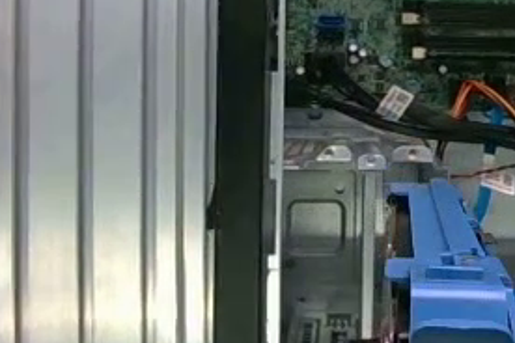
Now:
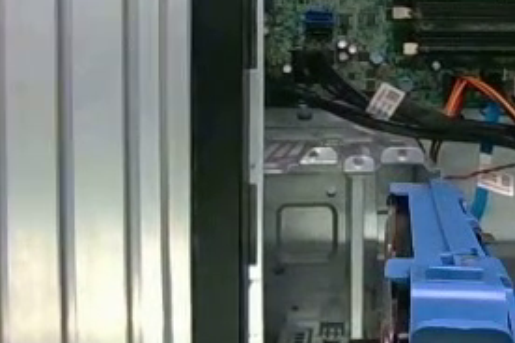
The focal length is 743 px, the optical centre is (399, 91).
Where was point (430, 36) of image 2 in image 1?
[437, 41]
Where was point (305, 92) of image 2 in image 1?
[317, 93]
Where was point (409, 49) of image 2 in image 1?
[417, 53]
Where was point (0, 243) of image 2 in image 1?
[22, 235]
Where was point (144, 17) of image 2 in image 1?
[163, 19]
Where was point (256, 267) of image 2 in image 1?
[275, 257]
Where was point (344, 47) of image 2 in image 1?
[354, 50]
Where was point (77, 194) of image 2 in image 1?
[96, 188]
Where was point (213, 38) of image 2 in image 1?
[238, 41]
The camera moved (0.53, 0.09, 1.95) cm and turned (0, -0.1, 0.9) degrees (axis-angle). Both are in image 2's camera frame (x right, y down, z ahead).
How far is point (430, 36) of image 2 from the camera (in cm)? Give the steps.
Match in image 1: (437, 41)
Lens distortion: small
Without the rotation = (437, 41) rotated by (0, 0.1, -0.9) degrees = (438, 40)
Disparity in x = 438 - 430 = 8 px, too small to triangulate
Depth by eye ≈ 43.5 cm
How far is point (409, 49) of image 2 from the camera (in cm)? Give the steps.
Match in image 1: (417, 53)
Lens distortion: small
Without the rotation = (417, 53) rotated by (0, 0.1, -0.9) degrees = (418, 53)
Disparity in x = 418 - 409 = 9 px, too small to triangulate
Depth by eye ≈ 42.2 cm
